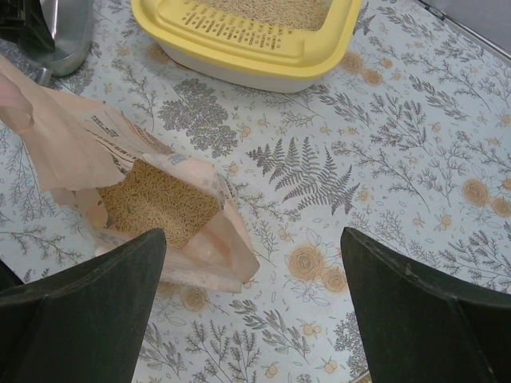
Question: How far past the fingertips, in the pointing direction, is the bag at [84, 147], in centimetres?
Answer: Approximately 4.6cm

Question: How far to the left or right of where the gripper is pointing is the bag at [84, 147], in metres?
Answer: Left by 0.091m

